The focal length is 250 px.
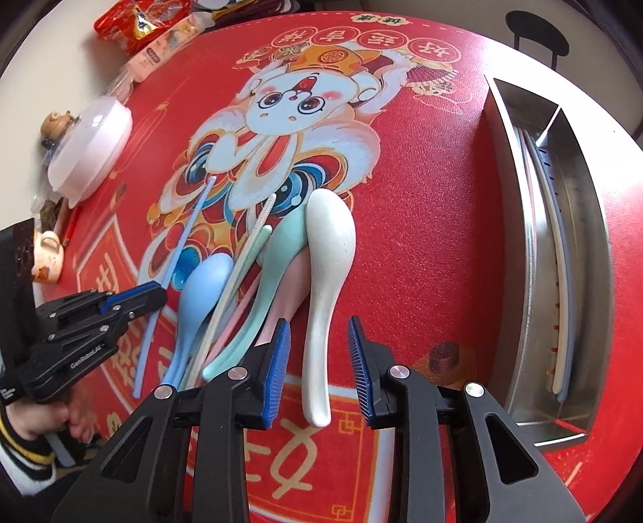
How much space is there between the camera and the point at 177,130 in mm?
257

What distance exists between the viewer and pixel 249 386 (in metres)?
0.07

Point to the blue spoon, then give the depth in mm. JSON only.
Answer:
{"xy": [203, 290], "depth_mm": 164}

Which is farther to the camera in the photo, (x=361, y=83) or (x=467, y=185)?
(x=361, y=83)

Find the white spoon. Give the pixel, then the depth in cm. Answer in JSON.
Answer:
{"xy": [328, 258], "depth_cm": 13.9}

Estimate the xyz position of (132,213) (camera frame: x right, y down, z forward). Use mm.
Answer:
(-224, -66, 235)

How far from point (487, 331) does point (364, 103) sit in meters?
0.21

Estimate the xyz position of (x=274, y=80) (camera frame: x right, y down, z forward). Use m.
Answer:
(-0.052, -0.227, 0.235)

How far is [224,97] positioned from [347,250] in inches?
10.66

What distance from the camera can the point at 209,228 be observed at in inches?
7.68

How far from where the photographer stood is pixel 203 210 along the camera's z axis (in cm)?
20.2

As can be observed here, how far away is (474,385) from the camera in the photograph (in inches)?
2.52

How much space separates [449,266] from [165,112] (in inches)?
17.18

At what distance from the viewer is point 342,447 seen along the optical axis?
13.1cm

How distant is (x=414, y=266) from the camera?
150 mm

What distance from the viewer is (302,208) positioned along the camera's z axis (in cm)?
15.0

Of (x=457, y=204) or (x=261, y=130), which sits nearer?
(x=457, y=204)

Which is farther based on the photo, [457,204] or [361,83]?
[361,83]

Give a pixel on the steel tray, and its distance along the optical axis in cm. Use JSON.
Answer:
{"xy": [519, 250], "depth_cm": 11.0}

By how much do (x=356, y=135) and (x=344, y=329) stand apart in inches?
6.03
